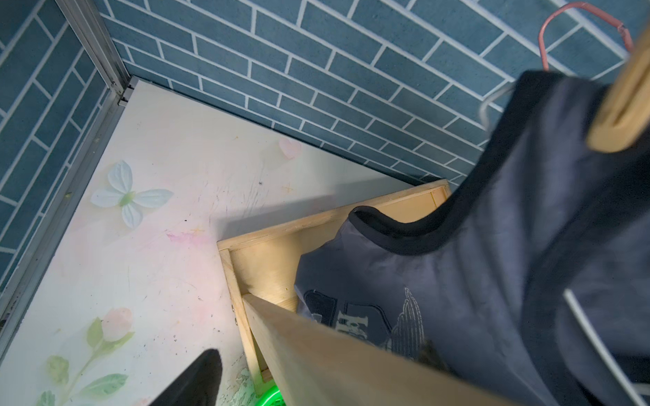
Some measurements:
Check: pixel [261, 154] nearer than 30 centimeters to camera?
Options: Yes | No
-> No
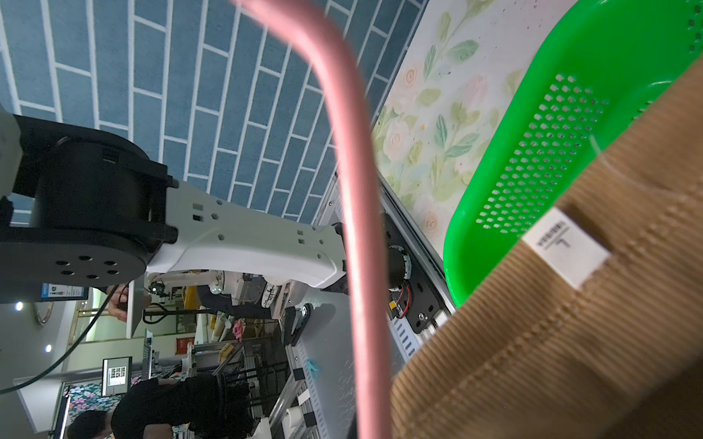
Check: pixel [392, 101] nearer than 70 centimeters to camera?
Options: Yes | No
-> Yes
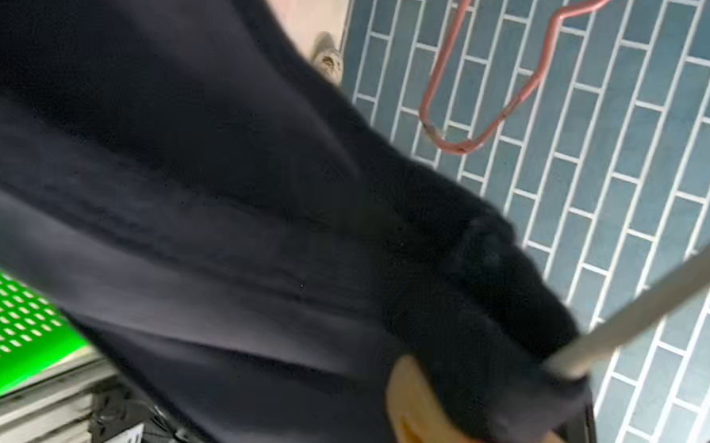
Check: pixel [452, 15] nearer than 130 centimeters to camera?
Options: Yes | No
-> Yes
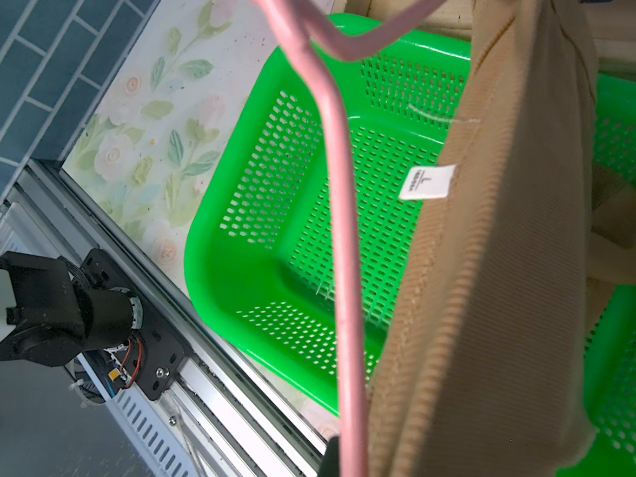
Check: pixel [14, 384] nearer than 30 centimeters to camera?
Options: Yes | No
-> No
